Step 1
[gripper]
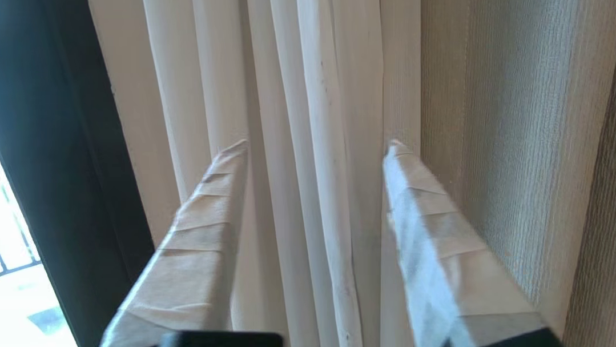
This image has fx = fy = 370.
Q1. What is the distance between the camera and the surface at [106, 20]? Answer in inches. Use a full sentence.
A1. The z-distance from the camera to the surface at [106, 20] is 12.7 in.

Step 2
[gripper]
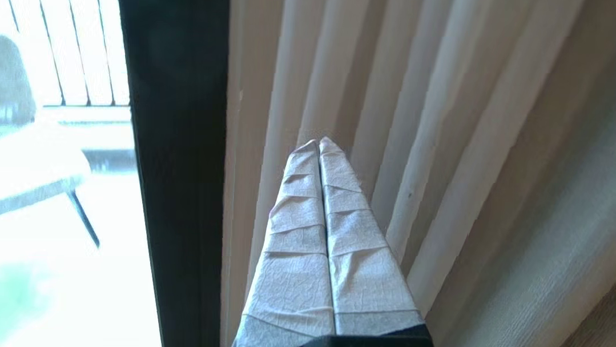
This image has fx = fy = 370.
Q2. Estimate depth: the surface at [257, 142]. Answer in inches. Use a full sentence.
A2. The surface at [257, 142] has a depth from the camera of 14.7 in.

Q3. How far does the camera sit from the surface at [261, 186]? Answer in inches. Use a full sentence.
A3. The z-distance from the camera to the surface at [261, 186] is 15.6 in.

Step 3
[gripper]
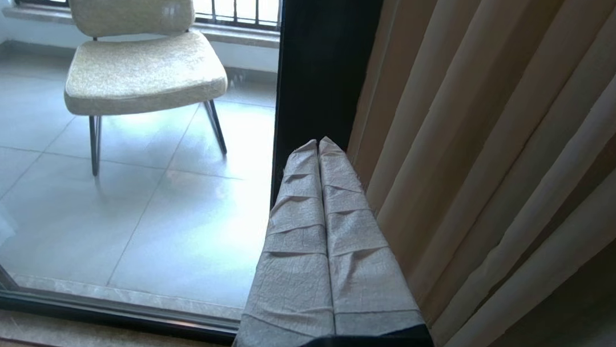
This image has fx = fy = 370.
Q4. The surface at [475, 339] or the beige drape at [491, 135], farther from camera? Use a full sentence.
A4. Between the surface at [475, 339] and the beige drape at [491, 135], the one lying at greater depth is the surface at [475, 339].

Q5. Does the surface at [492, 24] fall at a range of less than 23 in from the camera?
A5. yes

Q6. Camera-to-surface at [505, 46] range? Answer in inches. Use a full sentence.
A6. From the viewpoint of this photo, the surface at [505, 46] is 10.4 in away.

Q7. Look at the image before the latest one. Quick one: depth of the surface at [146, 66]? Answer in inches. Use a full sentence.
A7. Judging by eye, the surface at [146, 66] is 15.4 in from the camera.

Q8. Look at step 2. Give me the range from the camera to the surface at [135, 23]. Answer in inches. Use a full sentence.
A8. The distance between the lens and the surface at [135, 23] is 14.4 in.

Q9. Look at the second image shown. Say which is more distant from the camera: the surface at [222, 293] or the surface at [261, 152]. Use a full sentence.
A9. Measured from the camera, the farther of the surface at [222, 293] and the surface at [261, 152] is the surface at [222, 293].

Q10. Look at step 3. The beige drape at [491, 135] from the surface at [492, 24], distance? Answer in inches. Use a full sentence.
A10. The beige drape at [491, 135] and the surface at [492, 24] are 3.4 in apart.

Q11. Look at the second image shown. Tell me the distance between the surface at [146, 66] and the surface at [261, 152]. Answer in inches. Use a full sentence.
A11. The distance from the surface at [146, 66] to the surface at [261, 152] is 6.2 in.

